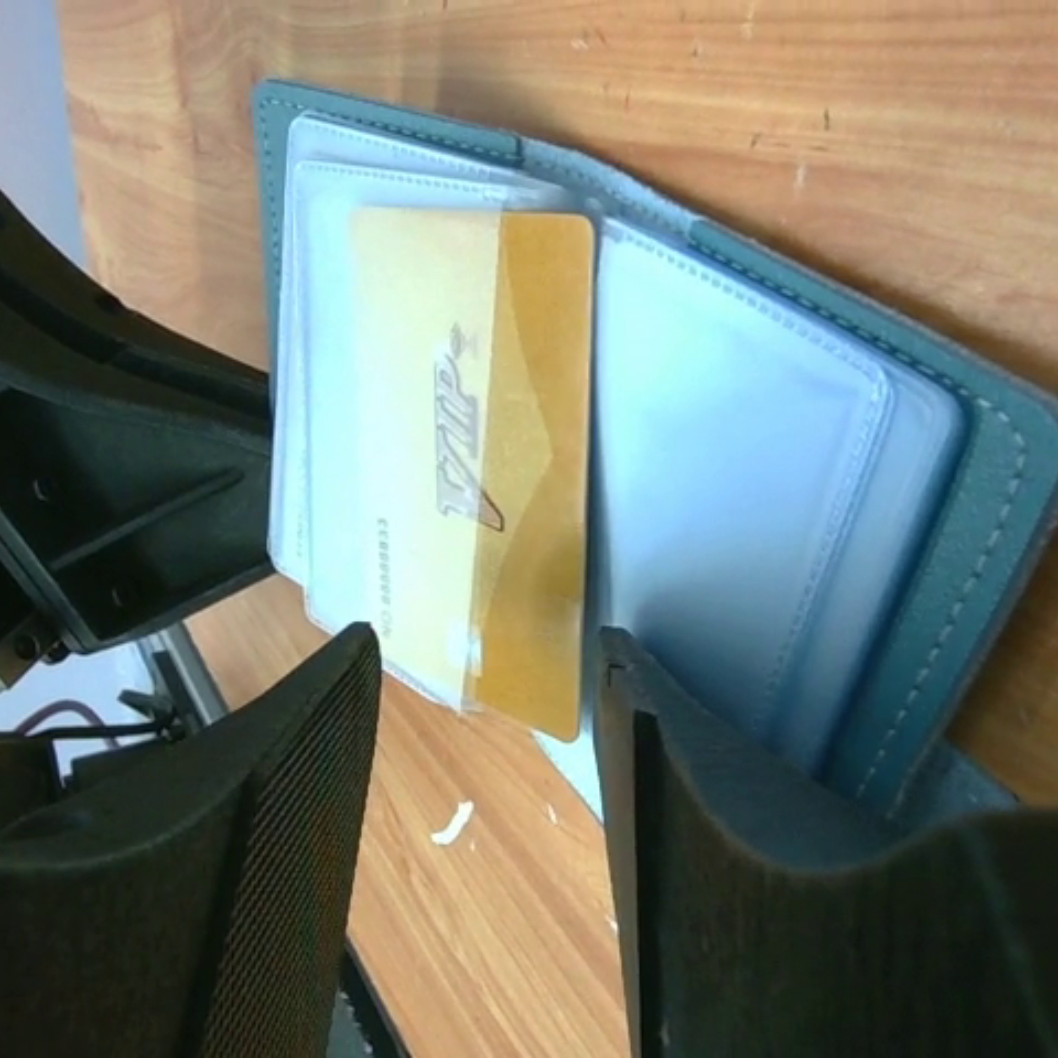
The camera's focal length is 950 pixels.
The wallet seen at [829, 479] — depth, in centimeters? Roughly 10.7 centimeters.
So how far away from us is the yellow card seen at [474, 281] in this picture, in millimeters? 144 millimeters from the camera.
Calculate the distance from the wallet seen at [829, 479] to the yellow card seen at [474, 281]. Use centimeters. About 6.5 centimeters, straight-line.
